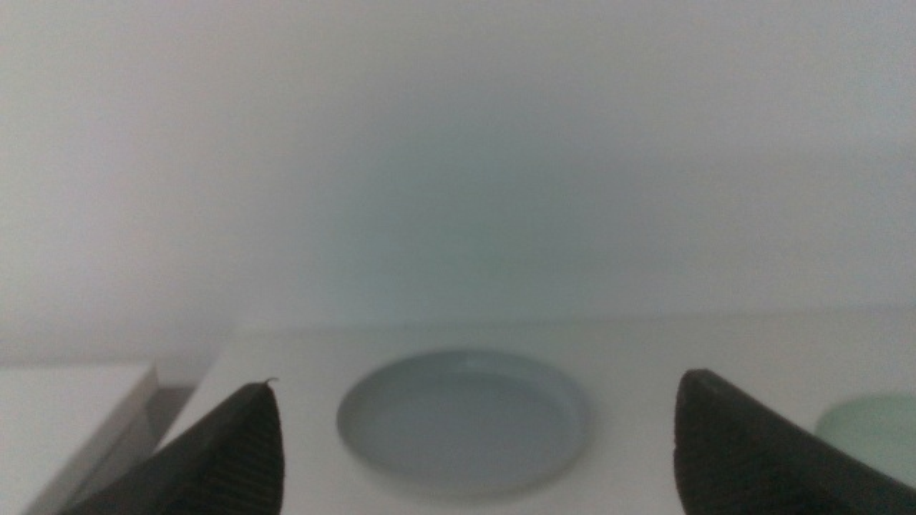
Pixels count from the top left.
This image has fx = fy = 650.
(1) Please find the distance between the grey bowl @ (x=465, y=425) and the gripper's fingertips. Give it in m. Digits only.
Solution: 0.374
